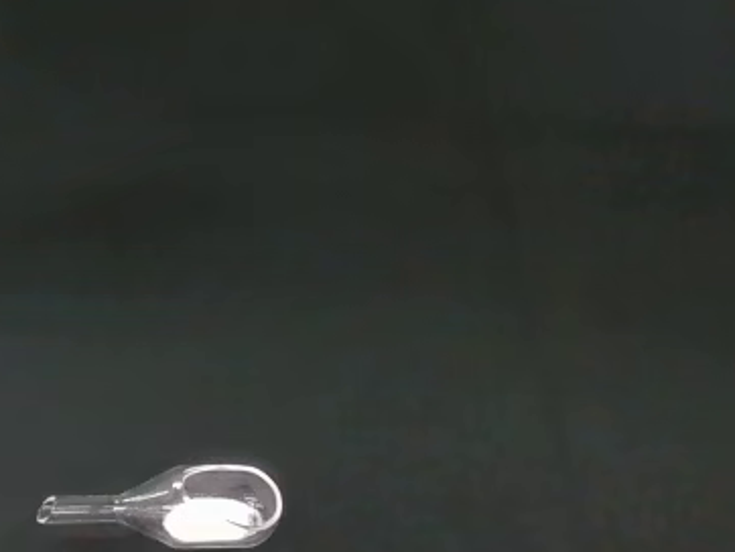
**Compare the spot at (624, 47) with the spot at (293, 250): which one is closer to the camera?**
The spot at (293, 250).

**For the log: distance between the spot at (130, 13) and the spot at (401, 323), in centimeters?**
Around 33.0 cm.

**What's the distance between the spot at (490, 163) and the spot at (293, 250), in centimeters?**
I get 14.4 cm.

**Depth of the spot at (130, 13) minus depth of the spot at (628, 447), in centimeters?**
23.0 cm more distance.

**Please tell me the depth of the spot at (557, 423) as seen from the camera. [centimeters]**
The depth is 61.7 cm.

**Please identify which of the spot at (401, 323) and the spot at (490, 163) is nearest the camera.**
The spot at (401, 323), I think.

